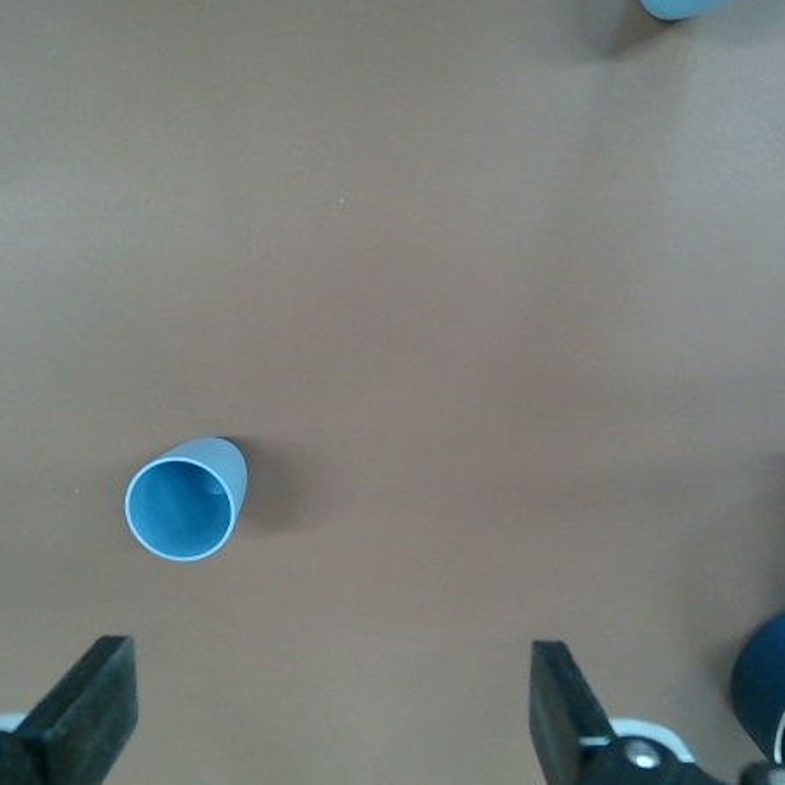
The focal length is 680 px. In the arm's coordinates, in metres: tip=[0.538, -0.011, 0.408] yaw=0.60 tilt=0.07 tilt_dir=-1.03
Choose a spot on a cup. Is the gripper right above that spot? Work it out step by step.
Cup: pixel (183, 500)
Going straight down, the gripper lands at: (367, 394)
Gap right in the picture ≈ -0.150 m
Gap up in the picture ≈ -0.079 m
Picture right, in the arm's axes = (cos(yaw), sin(yaw)) = (cos(0.60), sin(0.60)) = (0.825, 0.565)
Picture up, in the arm's axes = (-sin(yaw), cos(yaw)) = (-0.565, 0.825)
Move = gap right · picture right + gap up · picture up = -0.150 · (0.825, 0.565) + (-0.079) · (-0.565, 0.825) = (-0.079, -0.150) m
Target = tip + move = (0.538, -0.011) + (-0.079, -0.150) = (0.459, -0.161) m
Distance to move = √((-0.079)² + (-0.150)²) = 0.170 m
Lined up (within 0.02 m)? 0.170 ≥ 0.02, so no
